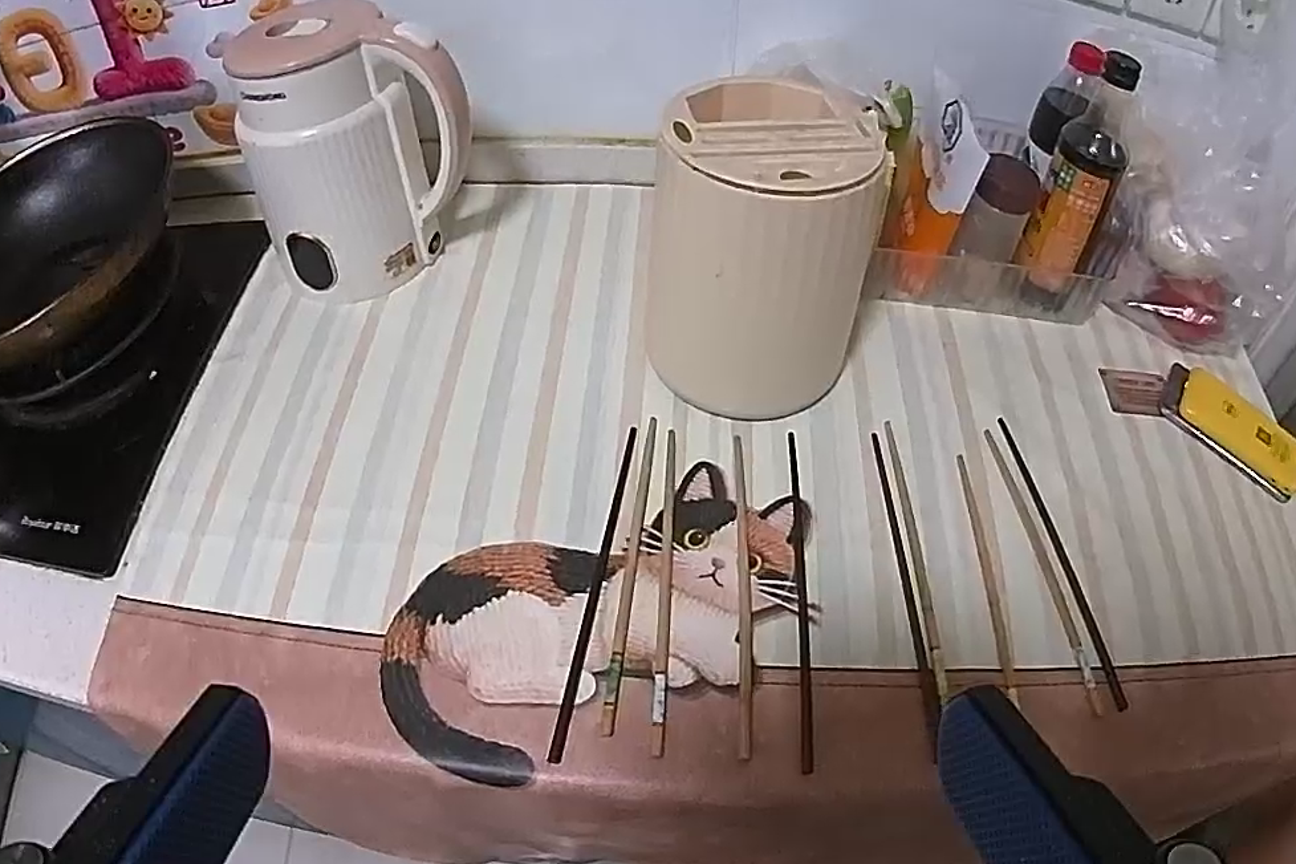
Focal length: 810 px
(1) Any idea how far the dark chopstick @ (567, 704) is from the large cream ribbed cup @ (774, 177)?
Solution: ~31.9 cm
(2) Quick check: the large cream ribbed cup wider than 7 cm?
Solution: yes
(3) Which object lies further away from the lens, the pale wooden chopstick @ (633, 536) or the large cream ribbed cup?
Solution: the pale wooden chopstick
